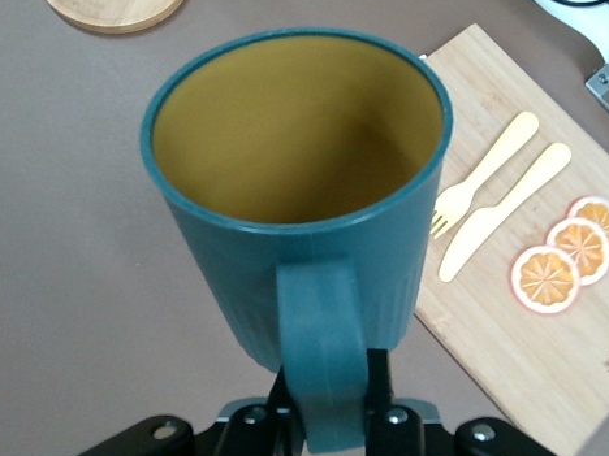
The direct distance between the cup at pixel (293, 143) and the handle at pixel (522, 127) works out to 33 centimetres.
From one end to the other, the cup is roughly 11 centimetres.
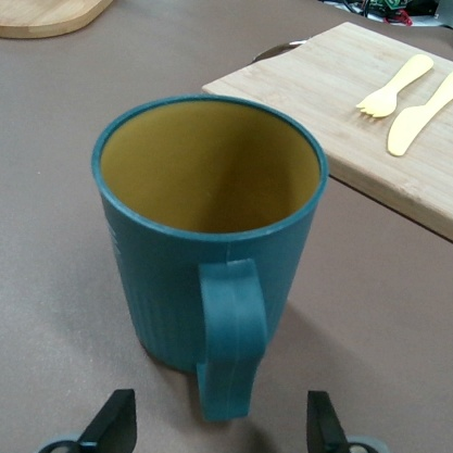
The direct distance between the cup at pixel (211, 181) and the handle at pixel (229, 285) works out to 9 centimetres.
